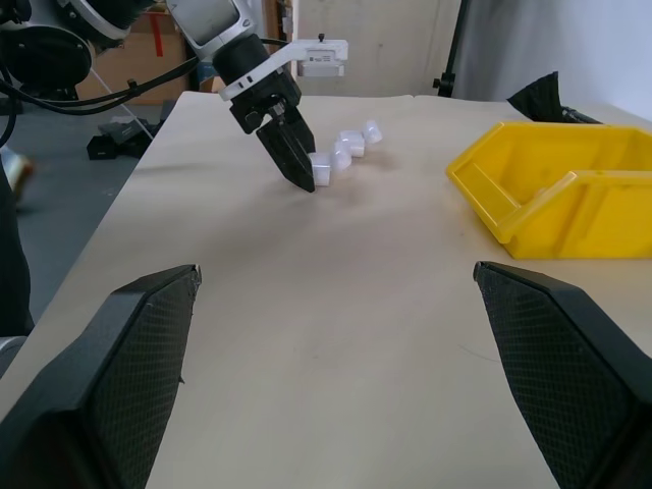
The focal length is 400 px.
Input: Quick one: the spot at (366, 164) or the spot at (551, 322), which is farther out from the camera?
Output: the spot at (366, 164)
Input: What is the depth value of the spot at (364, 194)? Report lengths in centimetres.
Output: approximately 39.7 cm
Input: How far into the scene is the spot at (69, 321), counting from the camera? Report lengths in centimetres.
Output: approximately 24.2 cm
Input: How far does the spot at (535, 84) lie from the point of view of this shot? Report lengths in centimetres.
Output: approximately 63.8 cm
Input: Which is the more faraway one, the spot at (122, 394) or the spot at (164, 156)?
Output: the spot at (164, 156)
